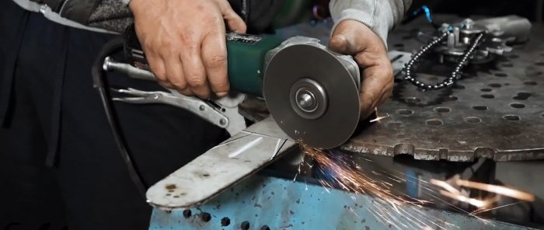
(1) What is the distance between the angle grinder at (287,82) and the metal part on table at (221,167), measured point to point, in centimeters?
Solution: 12 centimeters
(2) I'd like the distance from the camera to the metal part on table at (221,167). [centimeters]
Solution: 104 centimeters
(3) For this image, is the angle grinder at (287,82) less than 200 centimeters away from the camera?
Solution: Yes
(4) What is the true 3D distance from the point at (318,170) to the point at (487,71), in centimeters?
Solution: 34 centimeters
